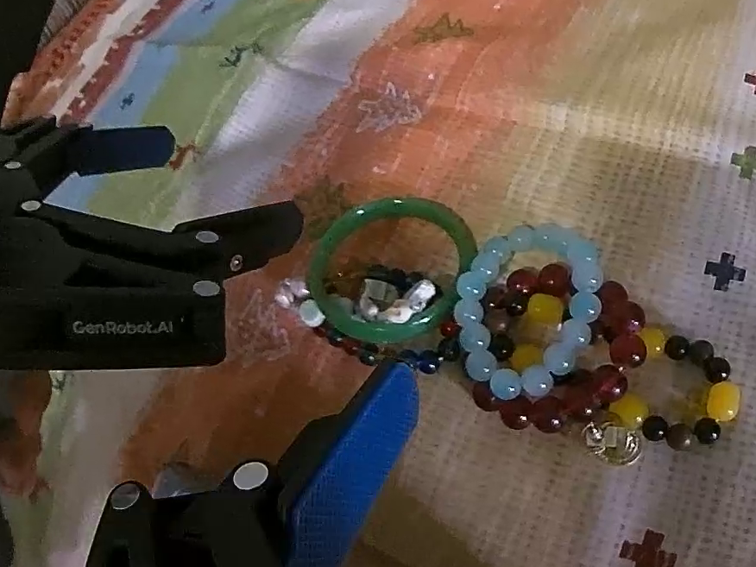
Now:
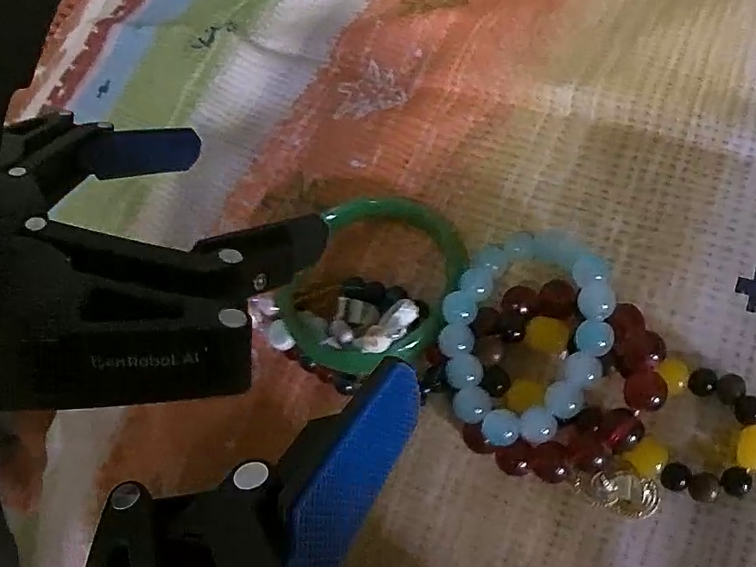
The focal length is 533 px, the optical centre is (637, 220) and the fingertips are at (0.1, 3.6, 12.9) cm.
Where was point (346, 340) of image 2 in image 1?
[372, 314]
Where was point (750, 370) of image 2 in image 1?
[718, 338]
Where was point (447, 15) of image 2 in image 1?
[455, 44]
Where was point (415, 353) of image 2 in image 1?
[430, 327]
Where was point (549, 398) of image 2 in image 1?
[546, 358]
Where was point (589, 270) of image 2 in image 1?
[581, 253]
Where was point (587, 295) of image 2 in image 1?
[579, 272]
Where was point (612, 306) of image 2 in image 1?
[600, 282]
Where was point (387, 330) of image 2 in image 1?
[409, 303]
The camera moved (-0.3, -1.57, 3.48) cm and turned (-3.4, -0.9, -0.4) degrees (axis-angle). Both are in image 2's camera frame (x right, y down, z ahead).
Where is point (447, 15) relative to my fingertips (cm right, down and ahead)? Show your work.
Same point in image 1: (455, 44)
Lens distortion: too large to triangulate
Depth ≈ 24.5 cm
Right of the camera ≈ -9.7 cm
Down from the camera ≈ -10.5 cm
Offset = (right, down, depth) - fingertips = (-9.7, -10.5, 24.5) - (0.1, 3.6, 12.9) = (-9.8, -14.1, 11.6) cm
Between the fingers? no
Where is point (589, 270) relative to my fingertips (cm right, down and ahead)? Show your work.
Same point in image 1: (581, 253)
Lens distortion: small
With the camera's turn undone = (581, 253) rotated by (3.4, 0.9, 0.4) degrees = (589, 221)
Shift in y = 221 - 270 = -49 px
Pixels from centre = 221 - 220 = 1 px
Depth = (focal length × move down - pixels from centre × move ahead) / shift = (533 × (-1.57) - 1 × 3.48) / (-49) = (-836.81 - 3.48) / (-49) = -840.29 / (-49) = 17.1 cm
Right of the camera = (x - centre x) × depth / focal length = (589 - 637) × 17.1 / 533 = -1.5 cm
Down from the camera = (y - centre y) × depth / focal length = (270 - 220) × 17.1 / 533 = 1.6 cm
Offset = (right, down, depth) - fingertips = (-1.5, 1.6, 17.1) - (0.1, 3.6, 12.9) = (-1.6, -2.0, 4.2) cm
Between the fingers? no
